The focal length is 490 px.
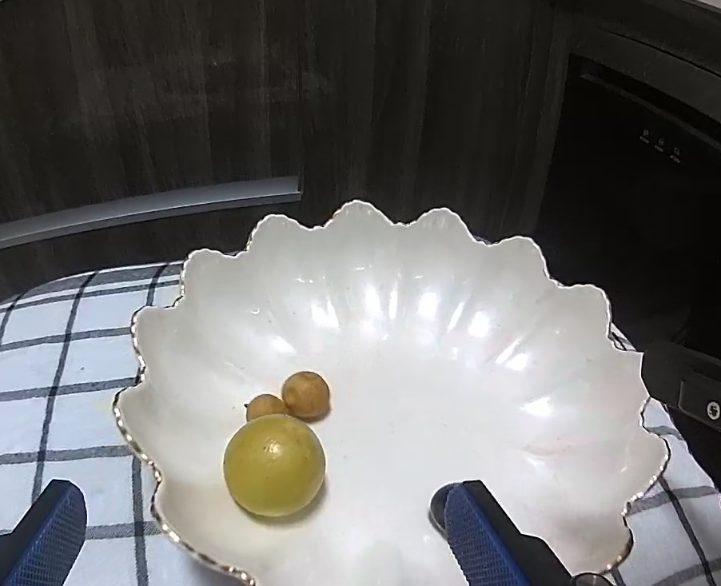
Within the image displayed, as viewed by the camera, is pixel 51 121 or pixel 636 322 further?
pixel 636 322

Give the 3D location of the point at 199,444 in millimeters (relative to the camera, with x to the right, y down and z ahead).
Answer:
(-81, 77, 232)

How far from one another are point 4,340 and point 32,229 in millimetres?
344

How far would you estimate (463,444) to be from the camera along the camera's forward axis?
0.890 feet

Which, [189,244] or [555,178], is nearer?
[189,244]

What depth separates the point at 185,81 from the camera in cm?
54.0

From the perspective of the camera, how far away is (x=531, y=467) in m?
0.255

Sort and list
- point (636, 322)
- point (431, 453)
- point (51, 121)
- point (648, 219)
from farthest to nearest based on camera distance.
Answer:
point (636, 322) > point (648, 219) > point (51, 121) > point (431, 453)

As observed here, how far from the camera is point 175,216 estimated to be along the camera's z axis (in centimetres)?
63.3

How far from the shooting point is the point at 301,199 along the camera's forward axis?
0.695 metres

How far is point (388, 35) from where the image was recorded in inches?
23.21

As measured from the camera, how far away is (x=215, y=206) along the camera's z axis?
646mm

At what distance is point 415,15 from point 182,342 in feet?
1.782

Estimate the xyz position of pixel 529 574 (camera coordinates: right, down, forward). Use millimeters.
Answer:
(33, 49, 75)

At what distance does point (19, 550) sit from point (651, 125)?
0.691 meters

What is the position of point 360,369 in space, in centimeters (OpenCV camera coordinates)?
(0.1, 4.9, 31.3)

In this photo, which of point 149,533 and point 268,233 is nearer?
point 149,533

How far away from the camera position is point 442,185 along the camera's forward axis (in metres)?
0.757

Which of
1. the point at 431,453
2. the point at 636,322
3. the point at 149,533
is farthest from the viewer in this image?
the point at 636,322

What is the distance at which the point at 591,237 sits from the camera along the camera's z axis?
26.93 inches

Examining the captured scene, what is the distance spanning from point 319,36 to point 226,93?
0.458 ft

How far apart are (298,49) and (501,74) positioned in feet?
1.009

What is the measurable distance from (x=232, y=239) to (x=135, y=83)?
10.41 inches
